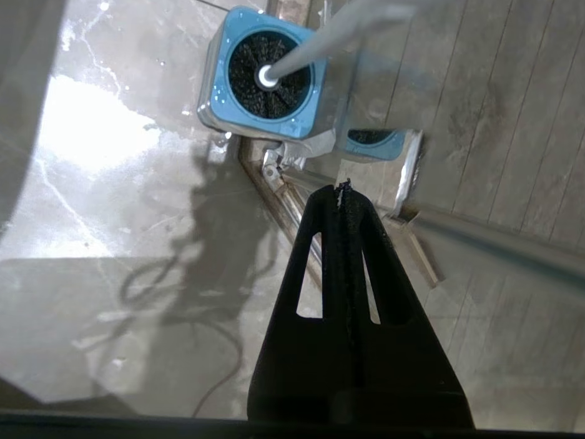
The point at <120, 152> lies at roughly 499 mm from the camera.
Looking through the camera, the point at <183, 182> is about 530 mm away.
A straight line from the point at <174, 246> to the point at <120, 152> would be 139 mm long.
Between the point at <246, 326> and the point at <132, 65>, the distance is 382 mm.
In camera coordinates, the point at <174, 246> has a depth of 544 mm.
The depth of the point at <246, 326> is 598 mm.
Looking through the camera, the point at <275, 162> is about 499 mm away.
